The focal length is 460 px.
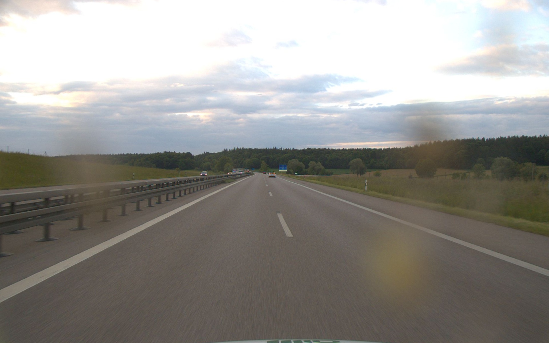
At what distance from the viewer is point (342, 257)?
8.27m

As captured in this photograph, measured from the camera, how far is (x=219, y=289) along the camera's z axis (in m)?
5.92

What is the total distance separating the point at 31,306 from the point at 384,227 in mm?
9529

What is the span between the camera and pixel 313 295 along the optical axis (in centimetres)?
564

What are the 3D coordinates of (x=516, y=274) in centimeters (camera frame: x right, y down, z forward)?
(368, 156, 714)

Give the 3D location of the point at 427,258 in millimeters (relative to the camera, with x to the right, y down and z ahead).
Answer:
(2657, 1531, 8253)

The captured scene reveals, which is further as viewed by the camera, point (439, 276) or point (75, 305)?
point (439, 276)

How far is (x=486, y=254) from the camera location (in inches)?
349

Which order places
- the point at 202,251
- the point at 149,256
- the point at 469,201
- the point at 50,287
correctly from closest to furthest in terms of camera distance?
the point at 50,287 → the point at 149,256 → the point at 202,251 → the point at 469,201

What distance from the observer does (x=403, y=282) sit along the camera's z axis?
6418 mm

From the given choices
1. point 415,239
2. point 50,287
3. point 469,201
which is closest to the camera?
point 50,287

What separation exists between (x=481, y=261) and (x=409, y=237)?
2.85m

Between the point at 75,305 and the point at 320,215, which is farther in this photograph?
the point at 320,215

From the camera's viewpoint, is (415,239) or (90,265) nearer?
(90,265)

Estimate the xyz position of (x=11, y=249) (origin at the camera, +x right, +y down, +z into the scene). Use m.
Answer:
(-5.37, 1.55, 9.28)

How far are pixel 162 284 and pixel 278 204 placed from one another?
14.7 metres

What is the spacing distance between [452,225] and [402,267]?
712 cm

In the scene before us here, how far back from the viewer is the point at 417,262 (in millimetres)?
7996

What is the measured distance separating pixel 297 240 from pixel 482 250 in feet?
12.5

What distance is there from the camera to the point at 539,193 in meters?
18.3

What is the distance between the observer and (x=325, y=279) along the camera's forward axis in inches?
257

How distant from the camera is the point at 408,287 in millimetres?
6148

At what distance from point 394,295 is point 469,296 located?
2.95ft
